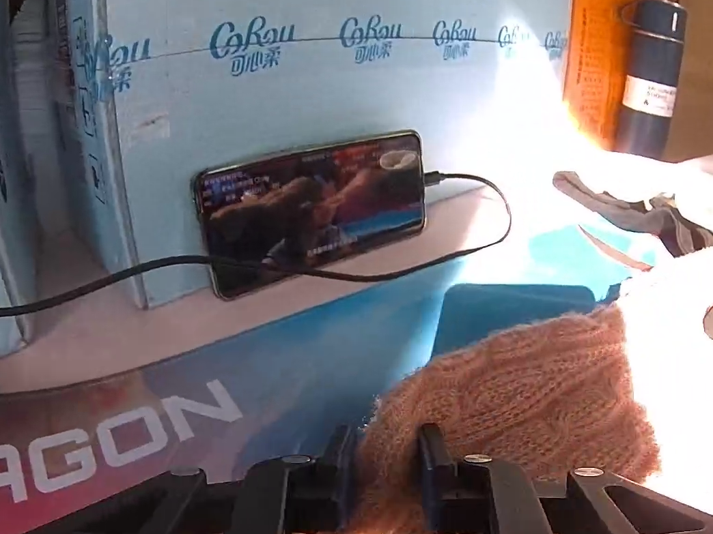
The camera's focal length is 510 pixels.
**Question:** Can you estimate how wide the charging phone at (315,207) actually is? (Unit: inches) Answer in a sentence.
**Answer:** Width-wise, the charging phone at (315,207) comes in at 2.8 in.

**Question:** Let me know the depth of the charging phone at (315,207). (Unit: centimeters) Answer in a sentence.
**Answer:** From the lens, the charging phone at (315,207) is about 29.5 cm away.

